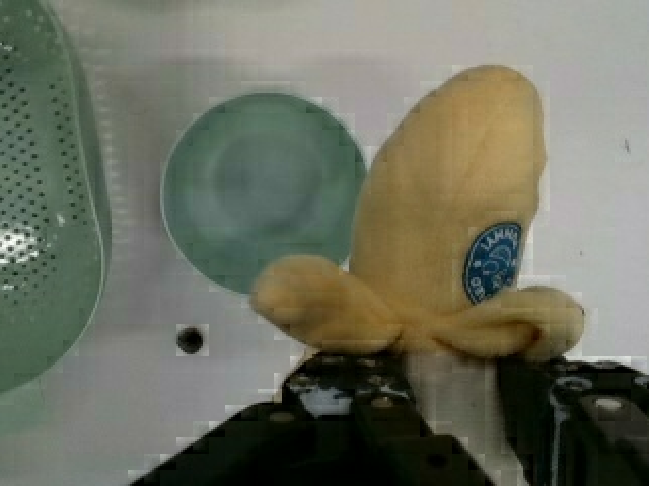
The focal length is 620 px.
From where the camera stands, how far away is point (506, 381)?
0.150 meters

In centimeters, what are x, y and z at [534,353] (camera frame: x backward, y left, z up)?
(-14.3, -4.7, -2.5)

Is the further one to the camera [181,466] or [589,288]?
[589,288]

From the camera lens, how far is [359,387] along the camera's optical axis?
12.2cm

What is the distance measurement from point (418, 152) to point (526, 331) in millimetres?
51

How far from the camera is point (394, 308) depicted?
15.4 cm

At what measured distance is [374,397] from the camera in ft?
0.380

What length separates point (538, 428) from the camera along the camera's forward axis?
13.5 cm

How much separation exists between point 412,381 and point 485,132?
6.4 cm

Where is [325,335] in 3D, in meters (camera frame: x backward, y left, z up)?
(-0.145, 0.000, -0.021)

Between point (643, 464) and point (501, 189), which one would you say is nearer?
point (643, 464)

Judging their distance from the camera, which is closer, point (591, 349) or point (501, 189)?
point (501, 189)

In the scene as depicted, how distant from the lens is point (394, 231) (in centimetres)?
15.9

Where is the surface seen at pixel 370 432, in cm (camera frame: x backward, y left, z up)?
(-10.1, -0.7, -3.0)

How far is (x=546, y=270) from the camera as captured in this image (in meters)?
0.421

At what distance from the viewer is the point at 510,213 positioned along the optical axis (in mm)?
159

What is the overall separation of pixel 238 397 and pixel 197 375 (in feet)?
0.100

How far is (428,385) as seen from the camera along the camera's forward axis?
0.475ft

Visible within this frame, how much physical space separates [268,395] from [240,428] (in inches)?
12.15

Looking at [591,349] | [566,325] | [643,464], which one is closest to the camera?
[643,464]

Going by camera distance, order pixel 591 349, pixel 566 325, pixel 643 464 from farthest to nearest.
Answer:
1. pixel 591 349
2. pixel 566 325
3. pixel 643 464

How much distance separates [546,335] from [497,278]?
22mm

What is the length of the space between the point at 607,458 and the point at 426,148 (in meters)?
0.083
